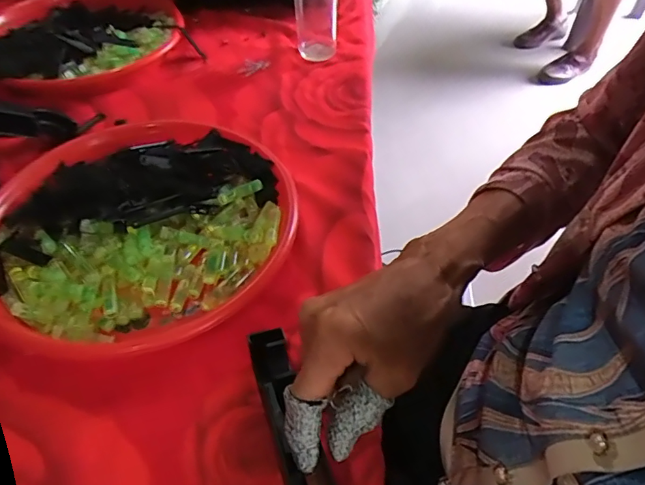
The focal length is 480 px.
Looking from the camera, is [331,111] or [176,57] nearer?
[331,111]

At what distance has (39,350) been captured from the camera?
319mm

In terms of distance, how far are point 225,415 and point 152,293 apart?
0.113 m

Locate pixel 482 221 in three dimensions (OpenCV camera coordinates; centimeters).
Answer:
(10.0, -1.3, 29.8)

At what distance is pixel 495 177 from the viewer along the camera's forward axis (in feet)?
1.118

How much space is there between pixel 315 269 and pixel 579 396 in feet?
0.698

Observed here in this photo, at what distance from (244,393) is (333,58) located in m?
0.450

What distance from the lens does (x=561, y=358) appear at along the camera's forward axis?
0.257 metres

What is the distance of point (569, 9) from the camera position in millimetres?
1844

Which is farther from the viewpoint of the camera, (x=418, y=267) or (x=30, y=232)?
(x=30, y=232)

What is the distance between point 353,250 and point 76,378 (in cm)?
22.4

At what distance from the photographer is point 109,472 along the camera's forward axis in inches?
11.23

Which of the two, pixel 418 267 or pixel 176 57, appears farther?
pixel 176 57

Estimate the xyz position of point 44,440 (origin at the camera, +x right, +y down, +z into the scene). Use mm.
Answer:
(-177, 126, 302)

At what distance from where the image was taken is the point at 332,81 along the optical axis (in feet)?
1.897

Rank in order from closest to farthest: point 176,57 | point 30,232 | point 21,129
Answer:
point 30,232, point 21,129, point 176,57

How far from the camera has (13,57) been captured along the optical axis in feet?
1.752

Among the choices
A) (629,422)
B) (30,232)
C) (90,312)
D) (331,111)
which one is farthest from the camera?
(331,111)

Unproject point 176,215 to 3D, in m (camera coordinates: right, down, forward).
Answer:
(-0.119, -0.022, 0.389)

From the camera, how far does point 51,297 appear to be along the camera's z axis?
34.0 centimetres

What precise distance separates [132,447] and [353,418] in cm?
14.2

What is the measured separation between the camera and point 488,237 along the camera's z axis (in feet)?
0.947

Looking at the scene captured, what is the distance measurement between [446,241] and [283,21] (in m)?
0.500
